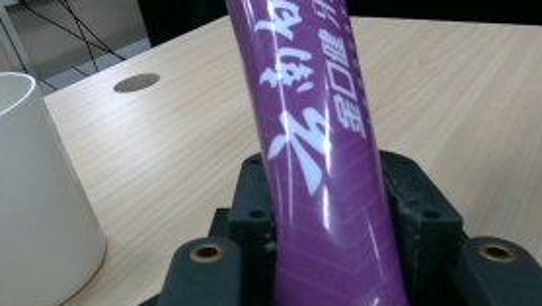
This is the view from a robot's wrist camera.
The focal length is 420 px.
Q1. From the camera, how far is the tube at pixel [318, 166]? In inches, please. Format: JSON
A1. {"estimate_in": 3}

Q2. The spot at pixel [82, 6] from the spot at pixel [451, 240], distance? In inches, please. Format: JSON
A2. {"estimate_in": 69}

Q3. Say whether the spot at pixel [463, 80] sits closer to the lens than the spot at pixel [283, 143] does. Format: JSON
A3. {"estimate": false}

